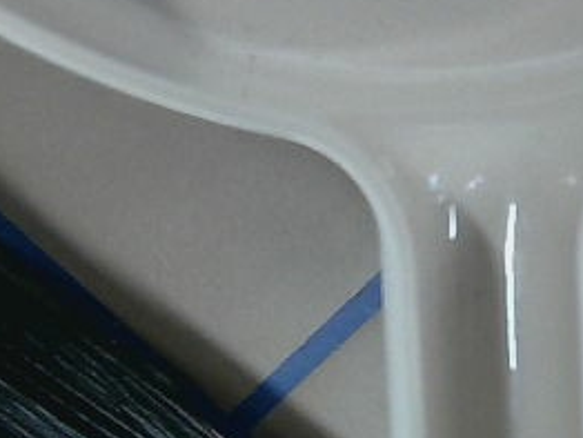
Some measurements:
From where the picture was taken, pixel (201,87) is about 0.16 metres away.
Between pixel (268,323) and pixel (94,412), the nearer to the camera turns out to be pixel (94,412).
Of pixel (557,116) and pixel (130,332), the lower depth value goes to pixel (557,116).
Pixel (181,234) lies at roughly 0.37 metres from the camera.
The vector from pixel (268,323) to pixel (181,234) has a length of 0.04 metres.
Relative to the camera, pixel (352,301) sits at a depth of 0.37 metres.
